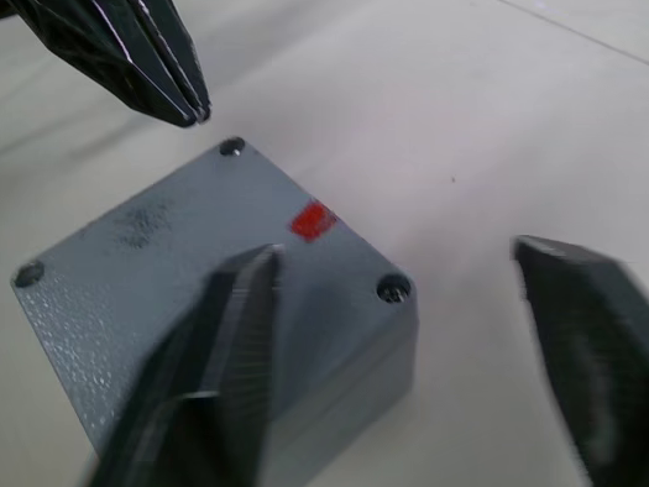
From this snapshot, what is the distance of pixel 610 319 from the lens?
0.067 metres

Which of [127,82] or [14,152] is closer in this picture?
[127,82]

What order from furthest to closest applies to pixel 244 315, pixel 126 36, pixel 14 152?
1. pixel 14 152
2. pixel 126 36
3. pixel 244 315

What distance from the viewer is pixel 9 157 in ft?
0.830

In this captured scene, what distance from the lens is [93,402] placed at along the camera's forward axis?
0.339 ft

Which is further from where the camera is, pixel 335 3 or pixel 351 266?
pixel 335 3

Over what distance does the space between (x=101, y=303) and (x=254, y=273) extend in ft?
0.151

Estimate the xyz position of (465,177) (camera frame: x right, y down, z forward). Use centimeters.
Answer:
(5.7, -2.7, 19.5)

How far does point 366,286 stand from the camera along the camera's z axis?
10.8cm

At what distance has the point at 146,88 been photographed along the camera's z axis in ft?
0.381

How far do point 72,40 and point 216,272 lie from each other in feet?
0.226

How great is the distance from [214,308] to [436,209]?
0.412 ft

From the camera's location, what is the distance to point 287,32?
0.279m

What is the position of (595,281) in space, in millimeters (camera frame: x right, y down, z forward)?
(41, 6, 72)

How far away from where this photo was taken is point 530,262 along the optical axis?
99mm

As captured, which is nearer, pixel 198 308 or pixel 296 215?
pixel 198 308

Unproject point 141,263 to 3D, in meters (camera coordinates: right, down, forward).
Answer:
(-0.044, 0.005, 0.122)

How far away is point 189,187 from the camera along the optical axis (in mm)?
134

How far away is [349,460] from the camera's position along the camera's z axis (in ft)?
0.436

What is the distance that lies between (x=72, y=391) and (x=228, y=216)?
52 mm

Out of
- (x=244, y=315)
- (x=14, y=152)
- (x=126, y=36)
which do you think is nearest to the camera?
(x=244, y=315)

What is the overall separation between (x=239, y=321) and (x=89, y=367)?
5.3 centimetres

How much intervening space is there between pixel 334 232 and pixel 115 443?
6.9 cm
